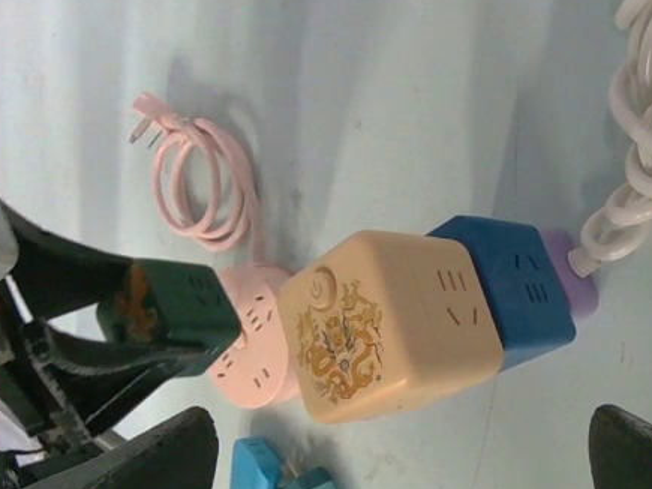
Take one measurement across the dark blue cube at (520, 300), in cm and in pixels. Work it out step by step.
True span ≈ 6.4 cm
Edges: (475, 217), (548, 350)
Span in pixels = sqrt((548 - 475)^2 + (350 - 217)^2) = 152 px
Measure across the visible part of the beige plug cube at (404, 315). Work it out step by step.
True span ≈ 7.3 cm
Edges: (291, 345), (482, 295)
Span in pixels = sqrt((482 - 291)^2 + (345 - 295)^2) = 197 px
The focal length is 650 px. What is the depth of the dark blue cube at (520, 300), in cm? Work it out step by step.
Depth = focal length * true span / span in pixels = 650 * 6.4 / 152 = 27.4 cm
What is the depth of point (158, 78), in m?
0.519
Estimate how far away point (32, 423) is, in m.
0.314
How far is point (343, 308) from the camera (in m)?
0.219
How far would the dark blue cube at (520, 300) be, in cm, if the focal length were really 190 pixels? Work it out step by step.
Depth = focal length * true span / span in pixels = 190 * 6.4 / 152 = 8.0 cm
